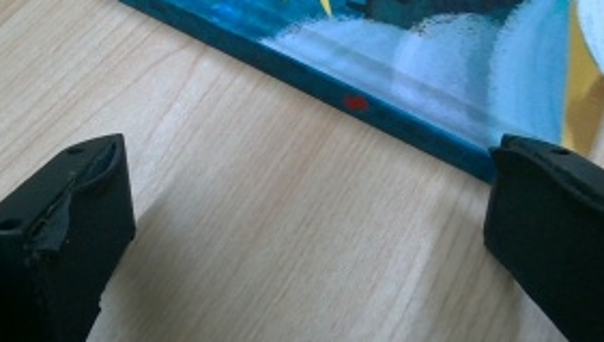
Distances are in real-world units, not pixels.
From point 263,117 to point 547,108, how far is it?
0.213 feet

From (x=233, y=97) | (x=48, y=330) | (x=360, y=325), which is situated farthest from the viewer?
(x=233, y=97)

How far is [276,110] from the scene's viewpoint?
0.115m

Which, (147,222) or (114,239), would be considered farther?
(147,222)

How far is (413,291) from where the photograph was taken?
0.099 meters

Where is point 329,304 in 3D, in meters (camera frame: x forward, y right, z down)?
(0.096, 0.006, 0.028)

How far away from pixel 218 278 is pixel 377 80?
6.0 cm

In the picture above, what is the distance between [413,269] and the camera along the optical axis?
101 millimetres

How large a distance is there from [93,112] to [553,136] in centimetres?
10.7

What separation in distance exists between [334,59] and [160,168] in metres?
0.050

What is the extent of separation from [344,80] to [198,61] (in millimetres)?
38

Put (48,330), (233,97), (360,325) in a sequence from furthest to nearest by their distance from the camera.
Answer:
1. (233,97)
2. (360,325)
3. (48,330)

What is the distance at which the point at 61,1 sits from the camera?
0.414 feet

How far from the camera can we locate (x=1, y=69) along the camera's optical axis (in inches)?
4.54

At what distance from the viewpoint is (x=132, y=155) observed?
10.8cm

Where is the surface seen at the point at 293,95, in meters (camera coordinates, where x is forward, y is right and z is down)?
(0.117, -0.002, -0.019)

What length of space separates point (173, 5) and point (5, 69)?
0.151 ft

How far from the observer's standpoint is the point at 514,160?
82 mm

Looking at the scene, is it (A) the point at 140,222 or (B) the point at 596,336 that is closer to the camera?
(B) the point at 596,336

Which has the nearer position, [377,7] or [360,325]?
[360,325]

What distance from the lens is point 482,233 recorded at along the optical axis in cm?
10.5

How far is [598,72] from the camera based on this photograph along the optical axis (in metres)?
0.117

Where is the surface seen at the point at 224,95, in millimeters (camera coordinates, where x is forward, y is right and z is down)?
(116, -19, -19)
